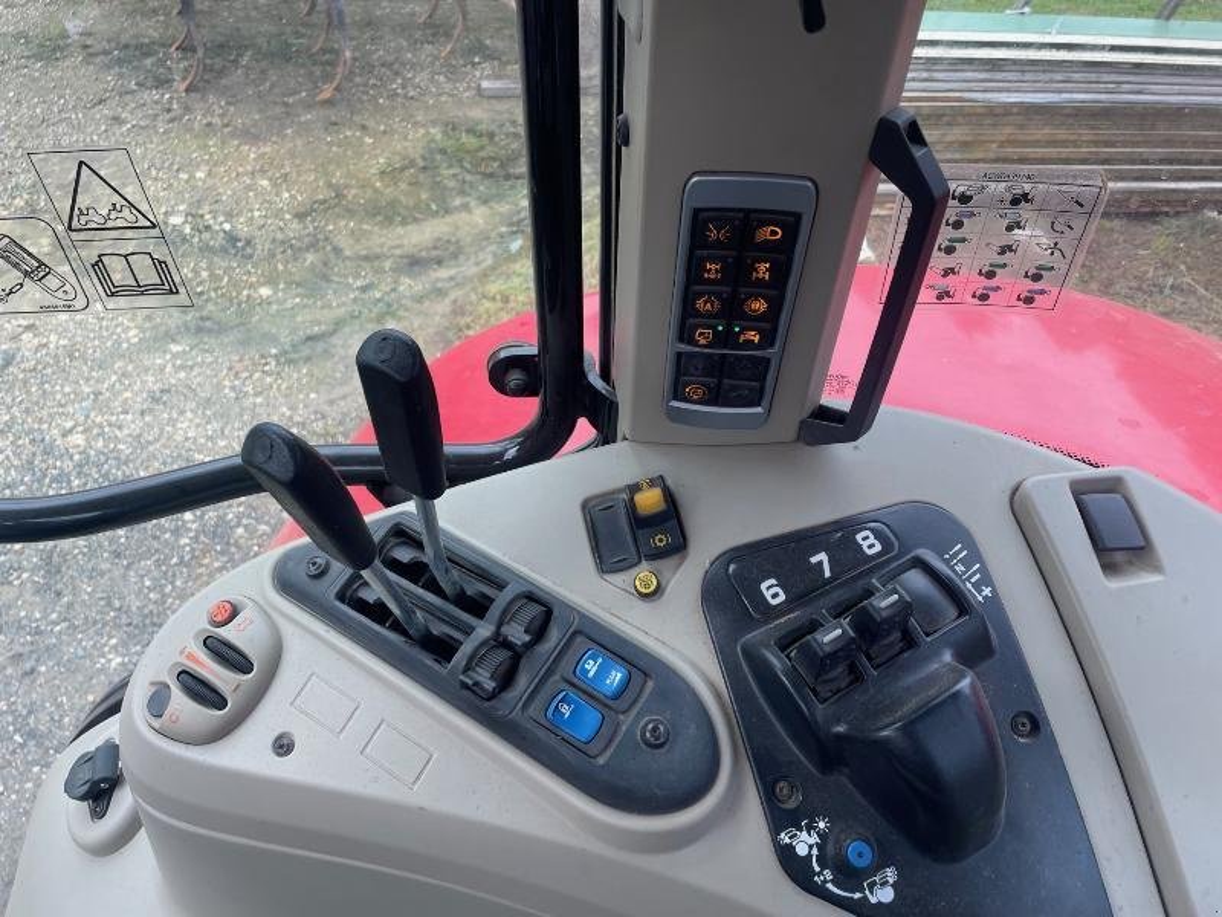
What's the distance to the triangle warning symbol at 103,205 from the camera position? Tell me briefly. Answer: The triangle warning symbol at 103,205 appears at a camera distance of 83.6 cm.
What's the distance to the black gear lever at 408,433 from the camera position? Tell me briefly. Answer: The black gear lever at 408,433 appears at a camera distance of 64.7 cm.
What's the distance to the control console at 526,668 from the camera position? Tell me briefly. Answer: The control console at 526,668 appears at a camera distance of 74.6 cm.
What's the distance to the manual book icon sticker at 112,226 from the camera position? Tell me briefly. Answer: The manual book icon sticker at 112,226 appears at a camera distance of 85.1 cm.
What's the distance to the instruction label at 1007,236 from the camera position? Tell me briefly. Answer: The instruction label at 1007,236 appears at a camera distance of 83.2 cm.
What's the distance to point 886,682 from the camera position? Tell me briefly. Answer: Point 886,682 appears at a camera distance of 71.7 cm.
